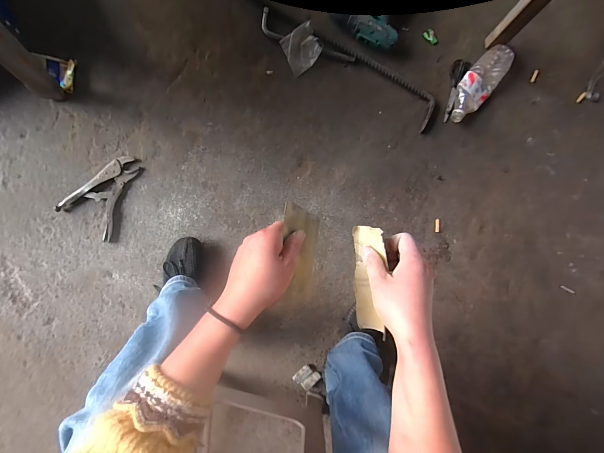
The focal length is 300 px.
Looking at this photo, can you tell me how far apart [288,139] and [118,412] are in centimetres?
66.5

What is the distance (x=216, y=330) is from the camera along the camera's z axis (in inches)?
11.38

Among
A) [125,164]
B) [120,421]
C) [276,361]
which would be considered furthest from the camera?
[276,361]

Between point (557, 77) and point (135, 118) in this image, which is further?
point (557, 77)

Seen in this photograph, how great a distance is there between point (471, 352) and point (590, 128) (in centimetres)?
68.2

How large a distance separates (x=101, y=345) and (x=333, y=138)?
79.5cm

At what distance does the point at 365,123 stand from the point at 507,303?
2.095 feet

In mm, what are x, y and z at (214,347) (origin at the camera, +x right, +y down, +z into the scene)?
(-83, 115, 284)

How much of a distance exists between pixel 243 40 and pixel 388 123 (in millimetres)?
420

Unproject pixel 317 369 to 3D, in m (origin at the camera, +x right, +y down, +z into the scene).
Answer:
(0.041, 0.389, 0.814)

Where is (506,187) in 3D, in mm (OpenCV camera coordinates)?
(551, -104, 837)

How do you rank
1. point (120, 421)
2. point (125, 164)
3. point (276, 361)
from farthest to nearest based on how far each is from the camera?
point (276, 361) → point (125, 164) → point (120, 421)

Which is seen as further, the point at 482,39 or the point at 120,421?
the point at 482,39

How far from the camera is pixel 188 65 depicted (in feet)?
2.469

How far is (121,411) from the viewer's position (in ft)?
0.838

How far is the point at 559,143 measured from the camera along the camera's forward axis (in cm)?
83.9

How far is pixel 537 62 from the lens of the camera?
0.824 meters

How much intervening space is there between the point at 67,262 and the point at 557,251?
130.0 centimetres

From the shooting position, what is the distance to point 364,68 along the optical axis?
79.2cm

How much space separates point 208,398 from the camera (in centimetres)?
28.1

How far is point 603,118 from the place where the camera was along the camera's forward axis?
835 mm

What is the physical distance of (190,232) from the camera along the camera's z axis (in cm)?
76.7

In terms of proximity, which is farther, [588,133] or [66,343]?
[588,133]
